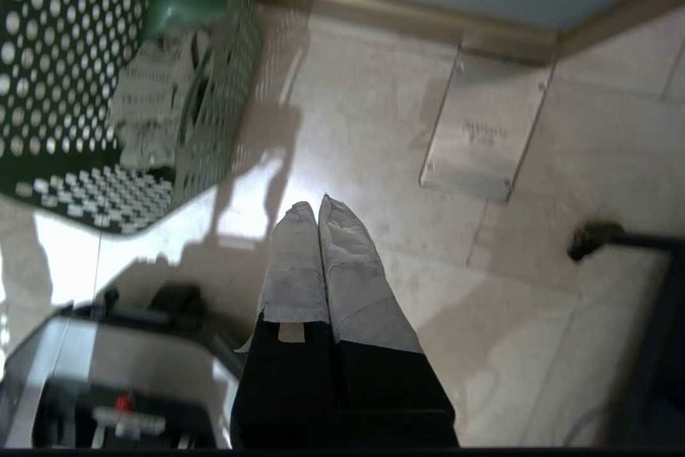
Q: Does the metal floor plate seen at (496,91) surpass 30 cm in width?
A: no
